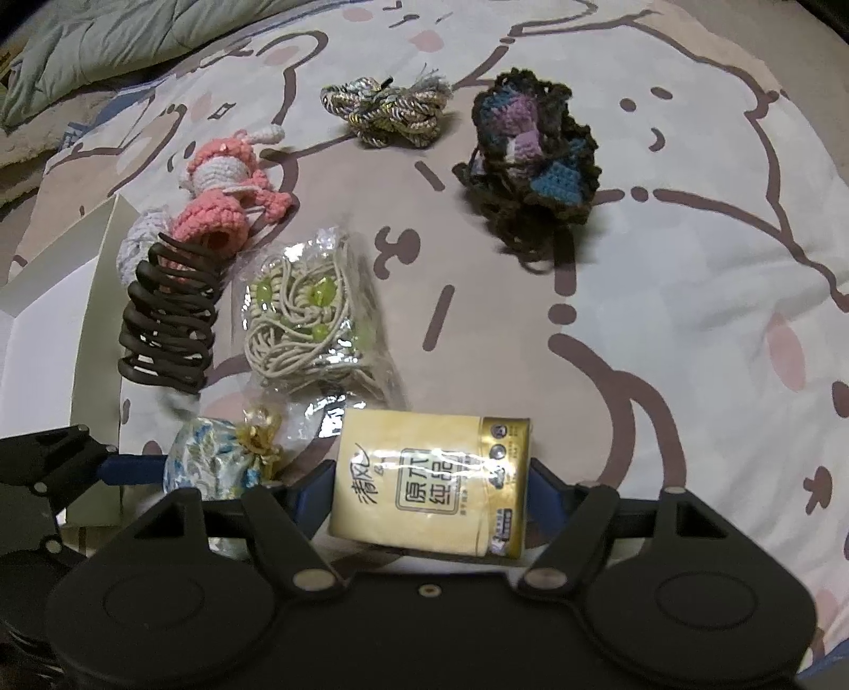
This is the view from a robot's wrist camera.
Operator: Report the longest visible dimension of the yellow packet at pixel (429,482). Use a full sentence.
Robot: Along its longest axis, the yellow packet at pixel (429,482) measures 6.7 cm.
Operator: The yellow packet at pixel (429,482) is how far from the camera? Use a full sentence.
Robot: From where the picture was taken, the yellow packet at pixel (429,482) is about 13.1 cm away.
Operator: What's the actual width across the yellow packet at pixel (429,482)? Use a full sentence.
Robot: The breadth of the yellow packet at pixel (429,482) is about 4.7 cm.
